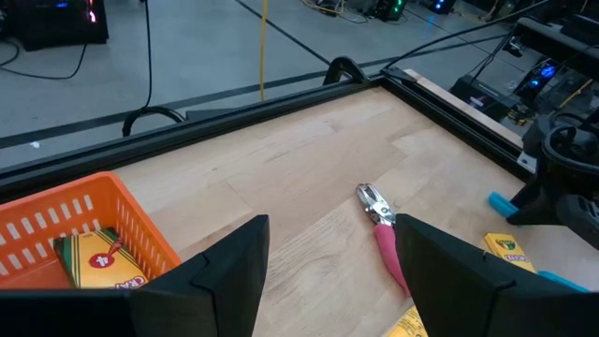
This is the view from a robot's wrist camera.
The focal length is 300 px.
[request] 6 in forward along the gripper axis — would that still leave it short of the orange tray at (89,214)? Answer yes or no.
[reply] no
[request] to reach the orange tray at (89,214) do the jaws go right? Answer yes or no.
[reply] no
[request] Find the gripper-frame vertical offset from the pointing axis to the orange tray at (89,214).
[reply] down: 2.0 in
